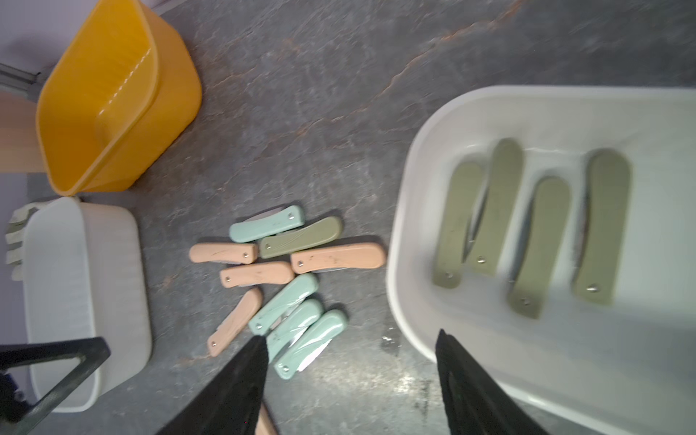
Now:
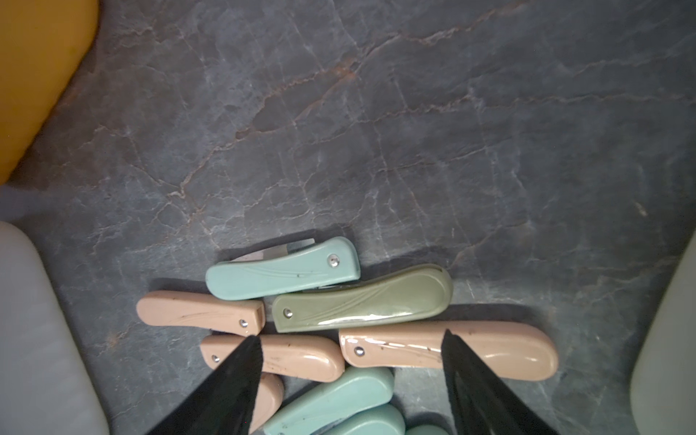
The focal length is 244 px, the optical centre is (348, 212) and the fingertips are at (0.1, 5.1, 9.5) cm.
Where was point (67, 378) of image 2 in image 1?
[137, 303]
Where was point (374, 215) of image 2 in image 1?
[311, 195]
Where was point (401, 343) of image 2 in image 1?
[318, 256]
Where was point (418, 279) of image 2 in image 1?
[326, 221]
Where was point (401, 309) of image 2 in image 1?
[318, 237]
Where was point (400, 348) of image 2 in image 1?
[318, 258]
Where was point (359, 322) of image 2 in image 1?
[300, 247]
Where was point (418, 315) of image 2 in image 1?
[326, 240]
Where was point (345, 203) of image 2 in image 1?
[299, 189]
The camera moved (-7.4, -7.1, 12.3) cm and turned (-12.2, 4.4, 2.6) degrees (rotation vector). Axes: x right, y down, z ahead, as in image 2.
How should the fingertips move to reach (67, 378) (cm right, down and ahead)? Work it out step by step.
In image 1: (137, 303)
Lens distortion: small
Corrected for the turn = (137, 303) rotated by (12.2, -4.4, -2.6) degrees = (120, 261)
Shift in y = 261 − 378 = -117 px
Pixels from centre = 261 − 212 = 49 px
Depth = (focal length × move down − pixels from centre × move ahead) ÷ shift = (244 × (-7.1) − 49 × 12.3) ÷ (-117) = (-1732.4 − 602.7) ÷ (-117) = -2335.1 ÷ (-117) = 20.0 cm
Right of the camera ≈ -23.1 cm
Down from the camera ≈ 12.7 cm
Offset = (right, down, depth) − fingertips = (-23.1, 12.7, 20.0) − (0.1, 5.1, 9.5) = (-23.2, 7.6, 10.5) cm
Between the fingers? no
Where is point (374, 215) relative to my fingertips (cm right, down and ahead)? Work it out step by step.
In image 1: (311, 195)
Lens distortion: small
Corrected for the turn = (311, 195) rotated by (12.2, -4.4, -2.6) degrees = (288, 143)
Shift in x = 288 − 374 = -86 px
Pixels from centre = 288 − 348 = -60 px
Depth = (focal length × move right − pixels from centre × move ahead) ÷ shift = (244 × (-7.4) − (-60) × 12.3) ÷ (-86) = (-1805.6 − (-738)) ÷ (-86) = -1067.6 ÷ (-86) = 12.4 cm
Right of the camera = (x − centre x) × depth ÷ focal length = (374 − 348) × 12.4 ÷ 244 = 1.3 cm
Down from the camera = (y − centre y) × depth ÷ focal length = (215 − 212) × 12.4 ÷ 244 = 0.2 cm
Offset = (right, down, depth) − fingertips = (1.3, 0.2, 12.4) − (0.1, 5.1, 9.5) = (1.2, -4.9, 2.9) cm
Between the fingers? no
